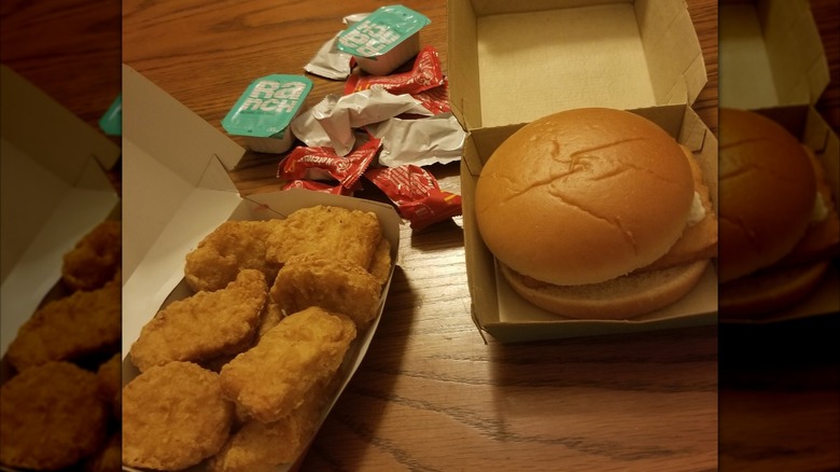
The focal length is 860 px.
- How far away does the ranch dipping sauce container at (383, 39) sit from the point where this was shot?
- The camera sees the ranch dipping sauce container at (383, 39) at a depth of 49.8 cm.
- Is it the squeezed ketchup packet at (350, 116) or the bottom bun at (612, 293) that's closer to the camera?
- Between the squeezed ketchup packet at (350, 116) and the bottom bun at (612, 293), the one that comes first in depth is the bottom bun.
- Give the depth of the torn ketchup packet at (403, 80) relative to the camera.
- The depth of the torn ketchup packet at (403, 80) is 48.5 cm.
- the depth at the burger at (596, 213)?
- From the viewpoint of this photo, the burger at (596, 213) is 35.7 cm away.
